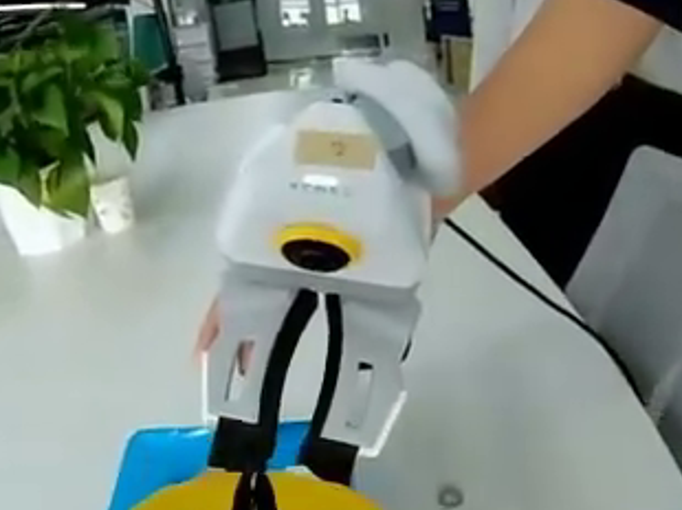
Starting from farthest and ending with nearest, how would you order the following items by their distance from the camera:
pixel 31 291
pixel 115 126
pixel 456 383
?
pixel 115 126, pixel 31 291, pixel 456 383

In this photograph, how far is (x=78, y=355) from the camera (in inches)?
14.52

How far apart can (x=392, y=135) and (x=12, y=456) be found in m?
0.338

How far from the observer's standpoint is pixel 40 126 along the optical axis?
0.455 meters

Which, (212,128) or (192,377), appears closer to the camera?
(192,377)

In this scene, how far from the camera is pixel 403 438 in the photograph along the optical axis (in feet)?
0.951

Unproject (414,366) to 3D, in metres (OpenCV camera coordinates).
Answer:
(0.059, 0.085, 0.353)

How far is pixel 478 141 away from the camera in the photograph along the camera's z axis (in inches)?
10.23

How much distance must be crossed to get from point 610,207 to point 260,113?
3.591ft

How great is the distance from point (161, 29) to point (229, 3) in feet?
13.857

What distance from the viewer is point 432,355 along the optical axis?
36.2 centimetres

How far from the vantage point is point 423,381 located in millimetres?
337

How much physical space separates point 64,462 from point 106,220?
1.371 feet

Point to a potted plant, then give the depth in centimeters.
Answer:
(20, 119), 41.9 centimeters

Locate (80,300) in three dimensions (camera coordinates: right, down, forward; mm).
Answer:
(-286, 50, 454)

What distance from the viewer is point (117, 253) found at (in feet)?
1.798

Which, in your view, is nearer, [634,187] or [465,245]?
[634,187]

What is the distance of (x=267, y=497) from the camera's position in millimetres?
104
